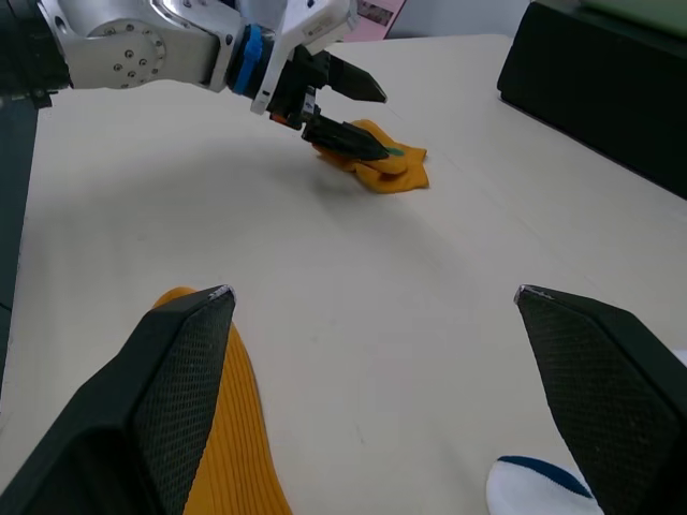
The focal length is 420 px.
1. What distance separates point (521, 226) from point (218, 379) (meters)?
0.339 m
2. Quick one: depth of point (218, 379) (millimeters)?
91 mm
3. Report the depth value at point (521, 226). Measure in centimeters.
37.1 cm
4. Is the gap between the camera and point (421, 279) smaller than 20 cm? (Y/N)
N
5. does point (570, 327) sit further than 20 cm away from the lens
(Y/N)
N
